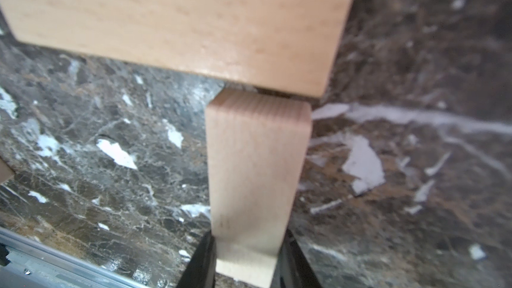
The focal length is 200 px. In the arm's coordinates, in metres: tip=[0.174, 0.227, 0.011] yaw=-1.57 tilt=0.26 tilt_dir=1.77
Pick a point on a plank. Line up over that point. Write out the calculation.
Plank: pixel (252, 190)
Where the gripper would land: (247, 242)
Offset right in the picture: about 0.004 m
Offset up in the picture: about 0.042 m
Picture right, in the arm's axes = (cos(yaw), sin(yaw)) = (cos(-1.57), sin(-1.57)) = (0.001, -1.000)
Picture up, in the arm's axes = (-sin(yaw), cos(yaw)) = (1.000, 0.001)
Move = offset right * picture right + offset up * picture up = 0.004 * (0.001, -1.000) + 0.042 * (1.000, 0.001) = (0.042, -0.004) m
Goal = tip + move = (0.174, 0.227) + (0.042, -0.004) = (0.216, 0.223) m
Length of the move = sqrt(0.042^2 + (-0.004)^2) = 0.042 m
Already lined up (within 0.02 m)? 0.042 >= 0.02, so no
